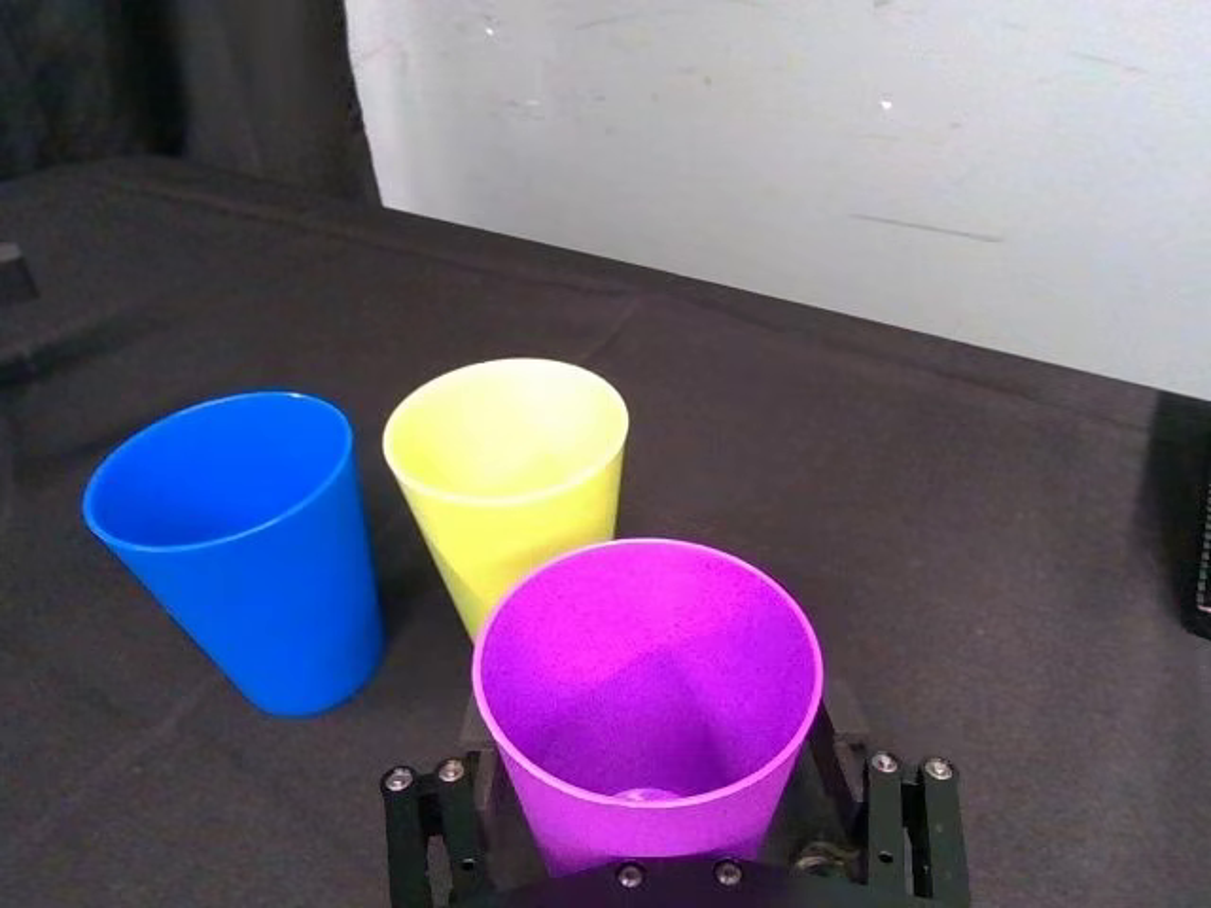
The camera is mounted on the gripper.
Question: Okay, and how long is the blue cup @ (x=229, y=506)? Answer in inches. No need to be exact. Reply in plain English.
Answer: Looks like 4 inches.

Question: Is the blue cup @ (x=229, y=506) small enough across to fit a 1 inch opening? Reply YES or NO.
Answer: NO

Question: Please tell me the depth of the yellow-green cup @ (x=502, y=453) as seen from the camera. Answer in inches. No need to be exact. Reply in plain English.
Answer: About 9 inches.

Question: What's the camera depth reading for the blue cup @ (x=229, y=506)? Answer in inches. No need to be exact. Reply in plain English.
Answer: It's about 9 inches away.

